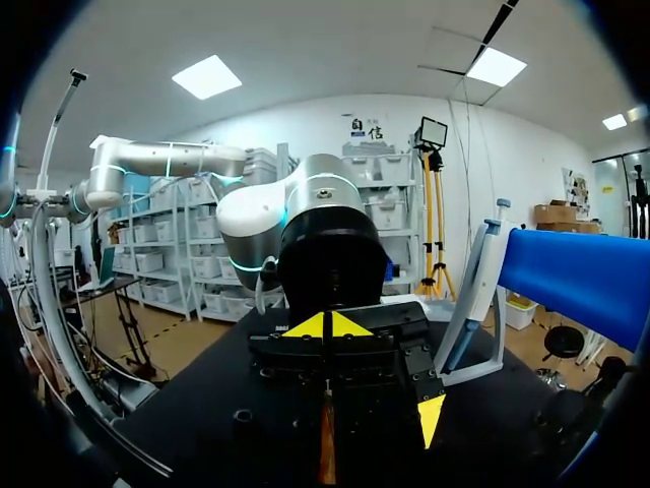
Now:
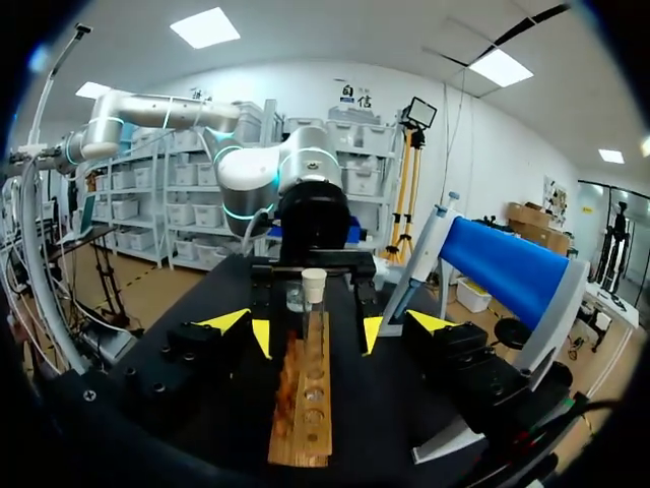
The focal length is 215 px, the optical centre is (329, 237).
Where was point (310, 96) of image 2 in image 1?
[321, 136]
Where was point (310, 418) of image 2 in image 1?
out of view
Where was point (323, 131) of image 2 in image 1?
[333, 156]
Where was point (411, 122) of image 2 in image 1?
[426, 144]
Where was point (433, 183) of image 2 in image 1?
[457, 205]
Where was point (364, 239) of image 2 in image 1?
[397, 275]
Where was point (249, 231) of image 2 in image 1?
[259, 285]
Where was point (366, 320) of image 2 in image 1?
[421, 405]
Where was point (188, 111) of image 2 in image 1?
[190, 156]
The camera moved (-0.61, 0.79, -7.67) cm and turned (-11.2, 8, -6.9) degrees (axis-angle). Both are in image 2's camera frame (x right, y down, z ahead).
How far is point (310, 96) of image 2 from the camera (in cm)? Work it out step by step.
Match in image 1: (321, 136)
Lens distortion: too large to triangulate
Estimated depth ≈ 207.2 cm
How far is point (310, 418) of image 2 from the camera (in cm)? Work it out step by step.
Match in image 1: out of view, so can't triangulate
Estimated depth ≈ 15.2 cm
